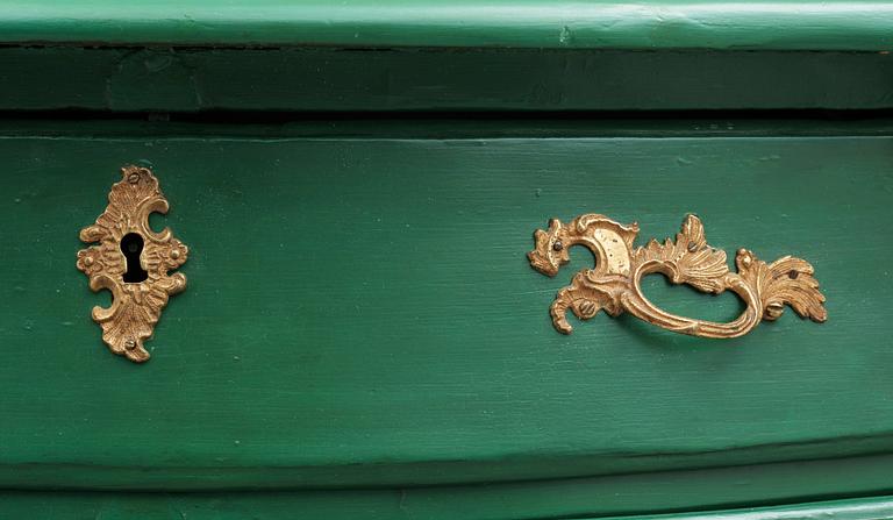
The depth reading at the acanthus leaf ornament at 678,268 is 81.3 cm.
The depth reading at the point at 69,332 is 78.7 cm.
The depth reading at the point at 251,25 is 72.2 cm.
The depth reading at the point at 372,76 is 77.6 cm.
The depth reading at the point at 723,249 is 82.5 cm.
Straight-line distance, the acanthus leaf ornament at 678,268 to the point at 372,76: 17.2 cm.
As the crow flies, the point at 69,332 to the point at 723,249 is 31.2 cm.
